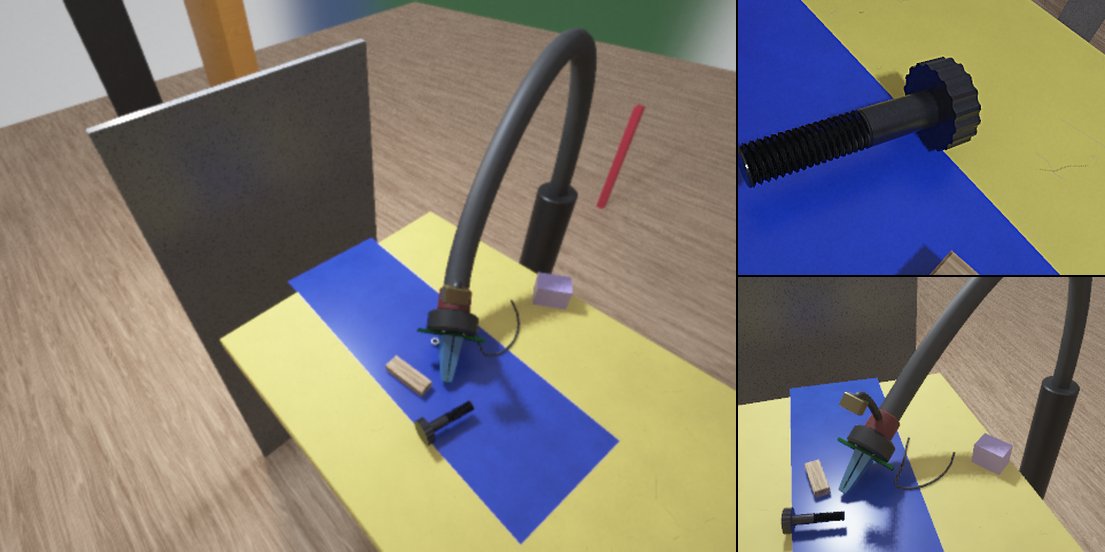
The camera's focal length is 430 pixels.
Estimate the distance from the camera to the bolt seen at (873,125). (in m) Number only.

0.163

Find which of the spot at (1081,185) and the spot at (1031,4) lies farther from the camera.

spot at (1031,4)

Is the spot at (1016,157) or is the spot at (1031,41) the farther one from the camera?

spot at (1031,41)

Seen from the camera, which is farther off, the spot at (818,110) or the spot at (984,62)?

spot at (984,62)

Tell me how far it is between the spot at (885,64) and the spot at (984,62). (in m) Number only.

0.057

